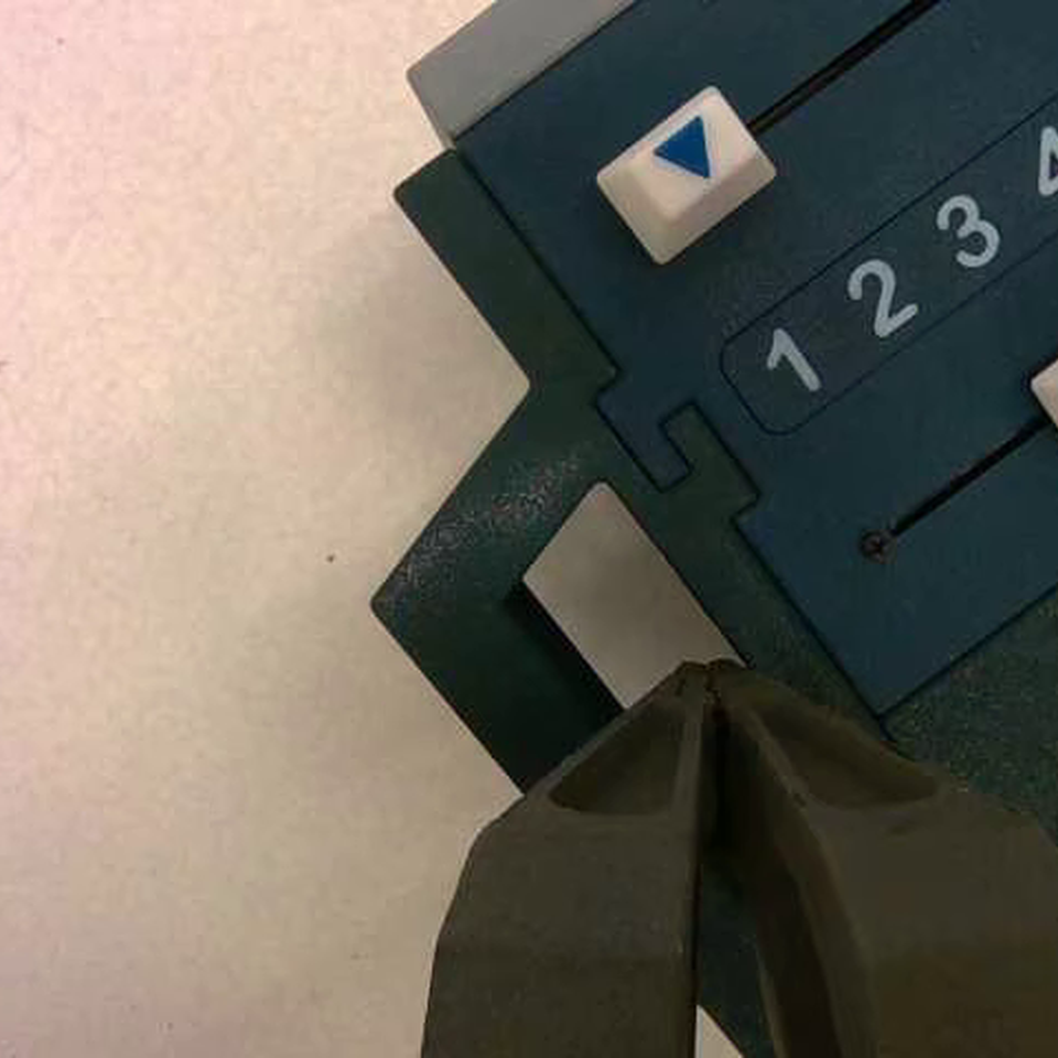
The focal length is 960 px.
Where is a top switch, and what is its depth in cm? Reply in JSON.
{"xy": [693, 170], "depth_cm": 11.2}
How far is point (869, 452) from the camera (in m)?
0.126
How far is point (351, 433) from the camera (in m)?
0.204
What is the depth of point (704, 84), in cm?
11.6
